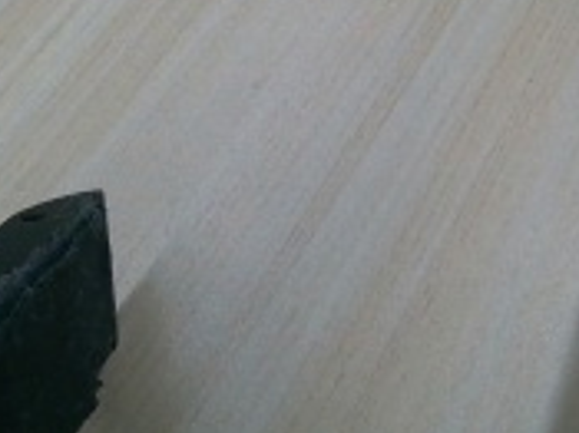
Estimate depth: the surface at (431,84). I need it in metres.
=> 0.122 metres from the camera.
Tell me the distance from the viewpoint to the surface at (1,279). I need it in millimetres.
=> Depth: 69 millimetres.
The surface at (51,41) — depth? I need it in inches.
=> It's roughly 5.1 inches from the lens.
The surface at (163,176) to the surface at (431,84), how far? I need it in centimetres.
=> I'd say 4.8 centimetres.
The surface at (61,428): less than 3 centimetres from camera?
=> No
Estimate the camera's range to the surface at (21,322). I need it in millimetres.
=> The depth is 68 millimetres.
